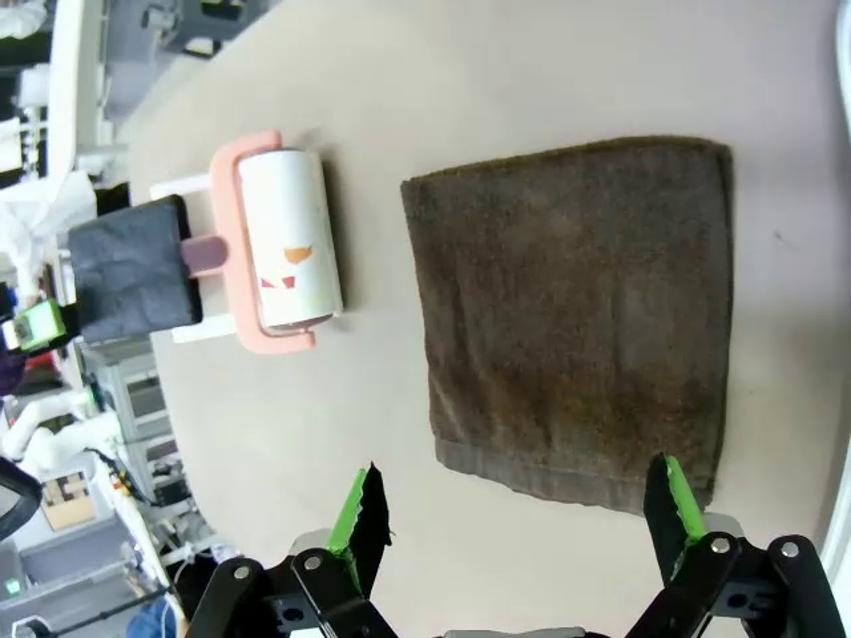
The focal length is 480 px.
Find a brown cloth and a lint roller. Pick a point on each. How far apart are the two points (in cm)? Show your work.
Brown cloth: pixel (575, 266), depth ≈ 20.0 cm
Lint roller: pixel (270, 249), depth ≈ 26.9 cm
Difference across the image ≈ 15.4 cm
Depth difference = 26.9 − 20.0 = 6.9 cm
Straight-line distance = √(difference across the image² + depth difference²) = √(15.4² + 6.9²) = 16.9 cm
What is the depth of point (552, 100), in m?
0.19
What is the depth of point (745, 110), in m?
0.14
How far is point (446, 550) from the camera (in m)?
0.31
